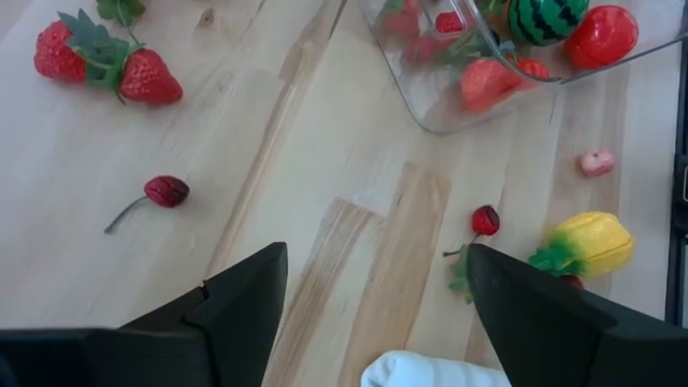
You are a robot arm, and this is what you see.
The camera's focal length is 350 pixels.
- In the camera image, the strawberry at (58, 63) is present on which side of the green striped melon ball: left or right?
A: right
B: left
- B
- Which way should the camera turn, left or right, for the green striped melon ball to leave the frame before whatever is at the centre of the current view does?
A: left
B: right
- A
